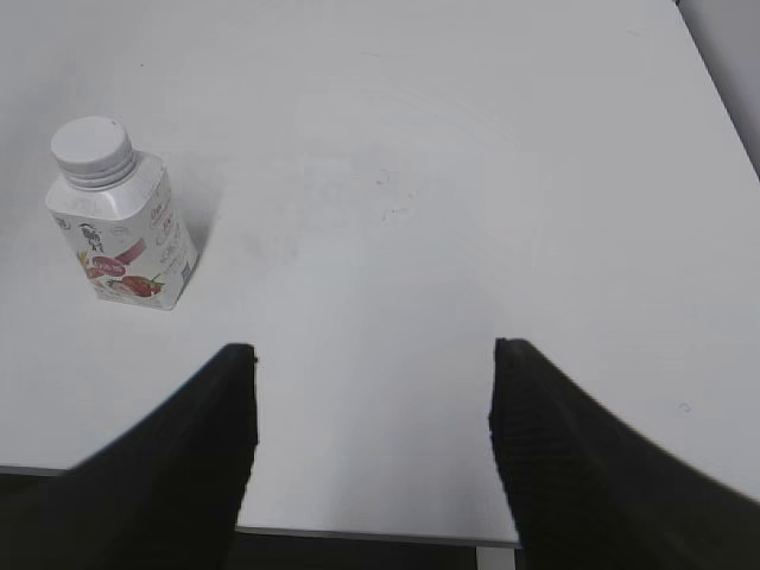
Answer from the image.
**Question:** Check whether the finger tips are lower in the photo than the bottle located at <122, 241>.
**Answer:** yes

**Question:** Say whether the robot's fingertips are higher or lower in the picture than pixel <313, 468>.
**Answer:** higher

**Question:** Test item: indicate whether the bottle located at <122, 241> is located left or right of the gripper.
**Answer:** left

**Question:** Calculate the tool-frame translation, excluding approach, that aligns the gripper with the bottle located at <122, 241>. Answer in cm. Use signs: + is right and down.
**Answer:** -13.7, 5.0

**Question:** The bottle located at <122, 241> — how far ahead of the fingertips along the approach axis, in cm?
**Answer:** 20.5

